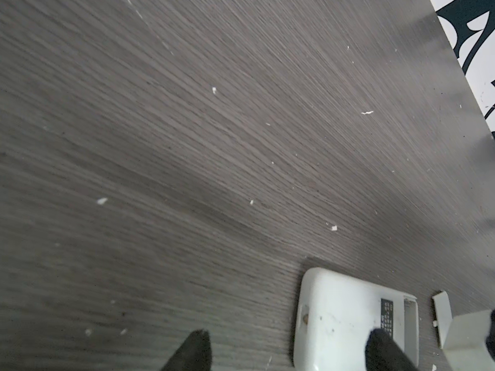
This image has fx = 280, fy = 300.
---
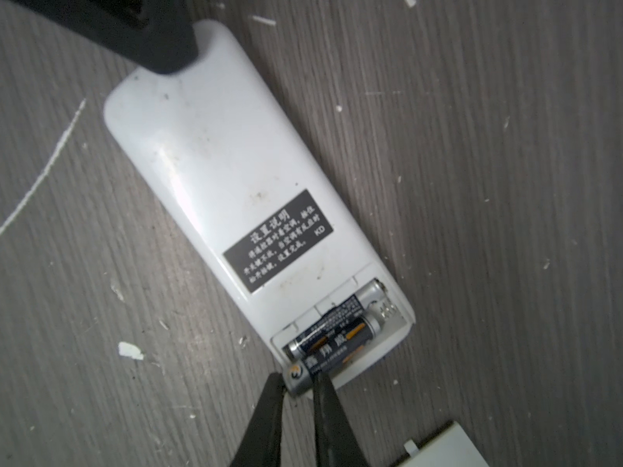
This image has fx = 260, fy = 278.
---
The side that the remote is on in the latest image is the left.
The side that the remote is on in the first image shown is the right.
